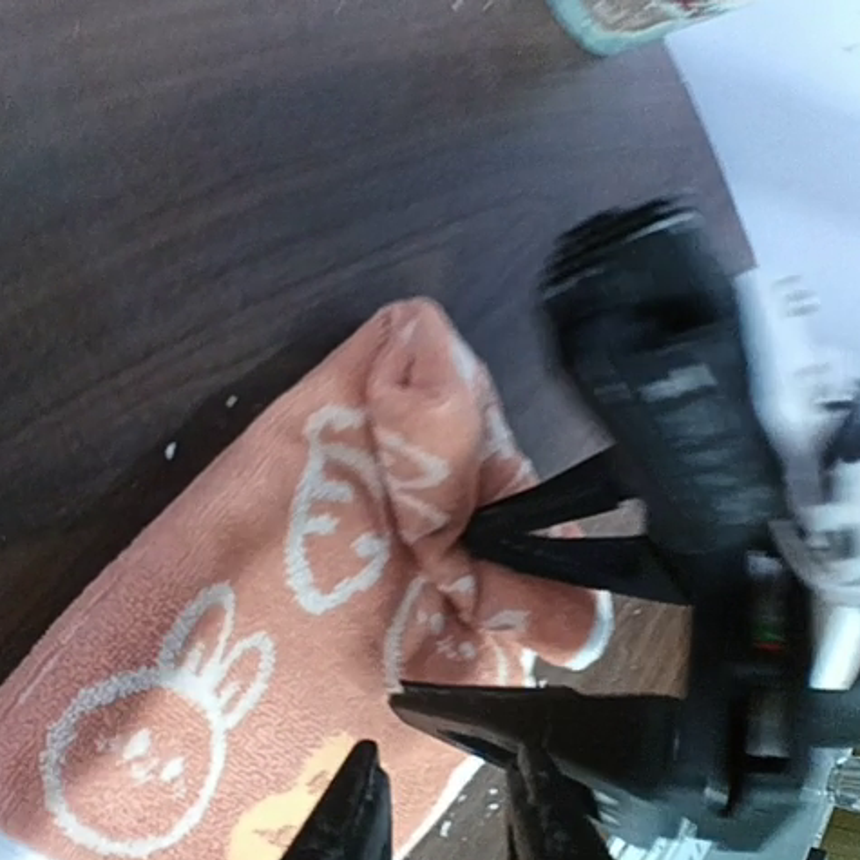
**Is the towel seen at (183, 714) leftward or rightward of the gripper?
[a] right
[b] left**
b

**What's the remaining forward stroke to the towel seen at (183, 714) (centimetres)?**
2.1 centimeters

